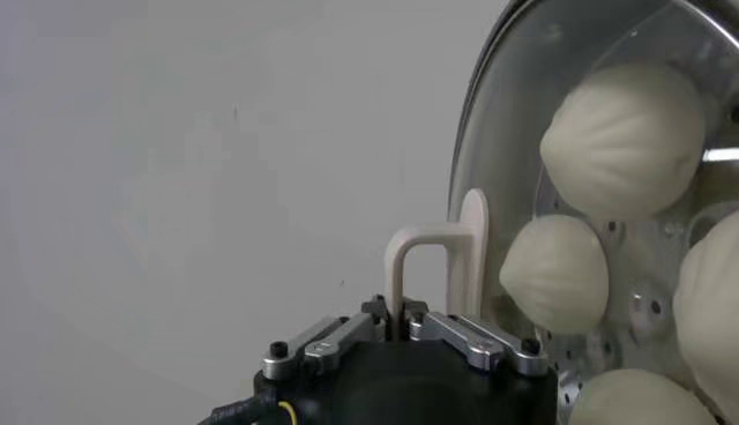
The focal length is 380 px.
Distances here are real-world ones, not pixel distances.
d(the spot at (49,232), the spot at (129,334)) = 17.0 cm
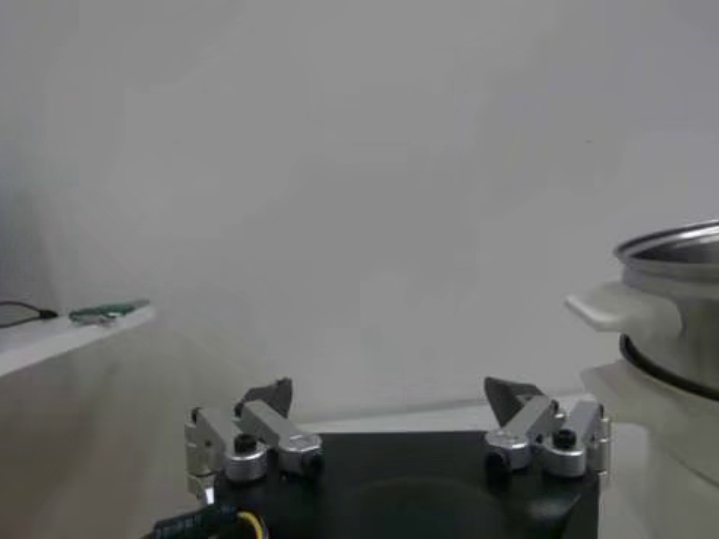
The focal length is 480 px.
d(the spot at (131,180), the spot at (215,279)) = 19.0 cm
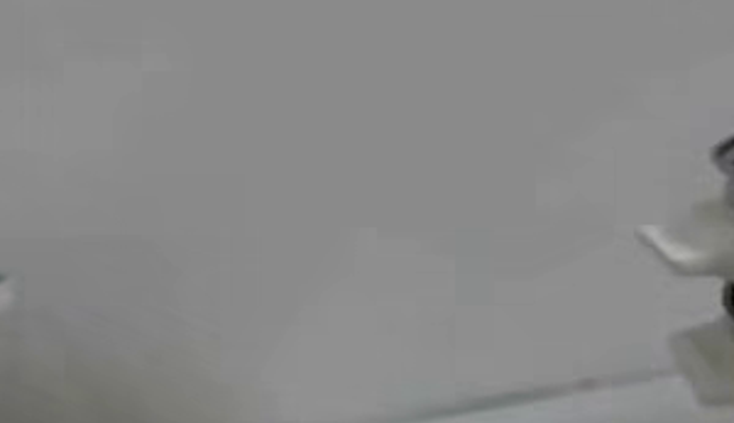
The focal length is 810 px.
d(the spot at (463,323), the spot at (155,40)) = 35.9 cm
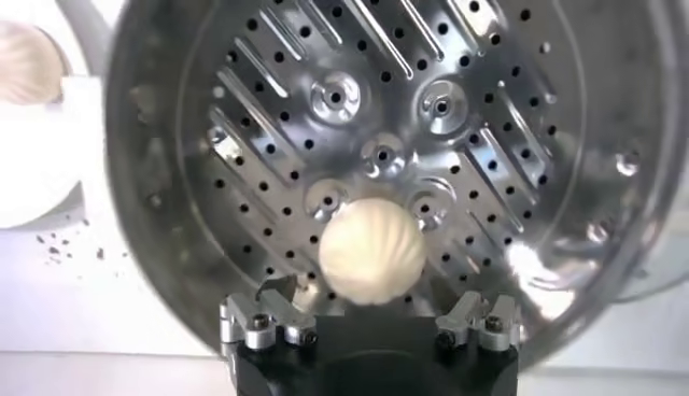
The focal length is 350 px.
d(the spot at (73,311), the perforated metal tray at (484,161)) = 53.9 cm
